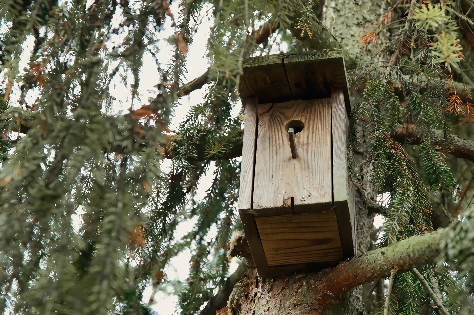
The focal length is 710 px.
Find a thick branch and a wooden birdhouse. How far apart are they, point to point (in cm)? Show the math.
Thick branch: at (382, 263), depth ≈ 106.0 cm
Wooden birdhouse: at (295, 162), depth ≈ 116.2 cm
Gap across the image ≈ 19.2 cm
Depth gap = 116.2 − 106.0 = 10.2 cm
Straight-line distance = √(gap across the image² + depth gap²) = √(19.2² + 10.2²) = 21.7 cm
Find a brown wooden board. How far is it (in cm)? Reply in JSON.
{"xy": [288, 168], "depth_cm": 115.7}
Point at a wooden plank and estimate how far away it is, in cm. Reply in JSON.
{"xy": [339, 146], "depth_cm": 116.5}
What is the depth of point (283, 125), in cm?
122.7
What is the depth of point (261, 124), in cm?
124.3
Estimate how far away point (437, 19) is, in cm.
128.4
